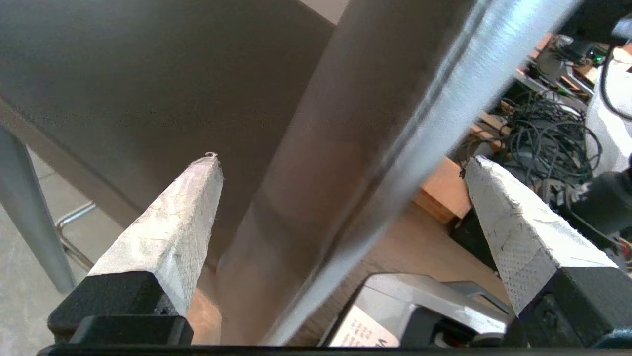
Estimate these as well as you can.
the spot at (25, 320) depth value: 575 millimetres.
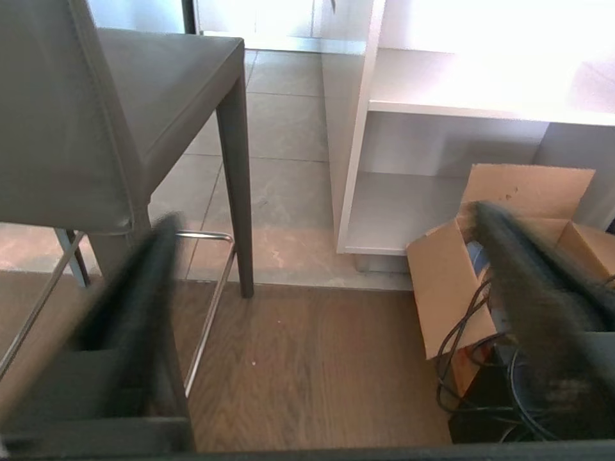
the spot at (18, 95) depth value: 233 millimetres.
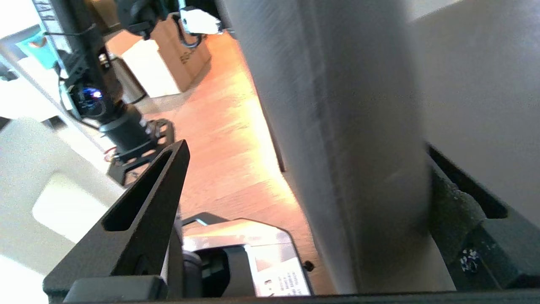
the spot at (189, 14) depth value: 327 millimetres.
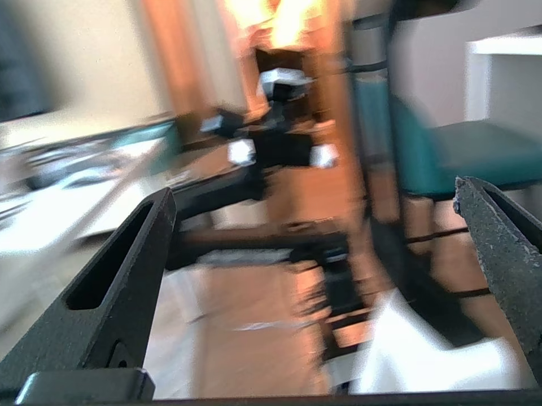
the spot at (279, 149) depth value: 540 millimetres.
